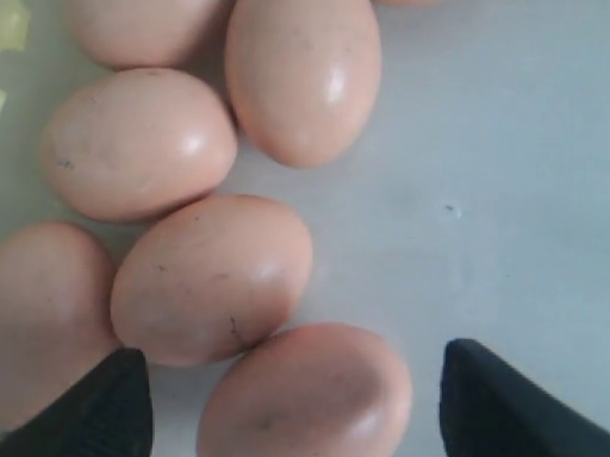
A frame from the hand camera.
In this image, which is closer: the surface at x=602, y=308 or the brown egg at x=306, y=425? brown egg at x=306, y=425
Estimate depth: the surface at x=324, y=99. Give it in mm. Digits only. 148
Can you tell how far the surface at x=209, y=283 is from the camera in mm? Digits only. 143
Say the depth of the surface at x=124, y=402. Give it in mm. Digits only. 101
